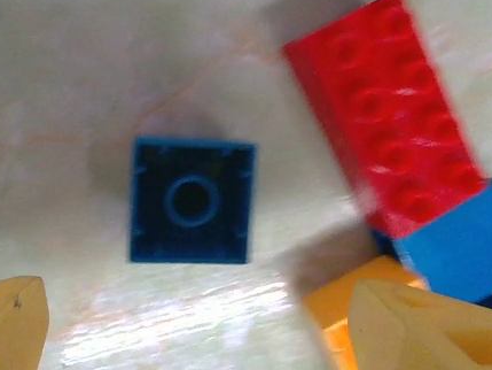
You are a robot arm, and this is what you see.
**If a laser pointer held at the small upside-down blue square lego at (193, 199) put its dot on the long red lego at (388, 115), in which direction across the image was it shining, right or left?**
right

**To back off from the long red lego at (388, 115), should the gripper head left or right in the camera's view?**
left

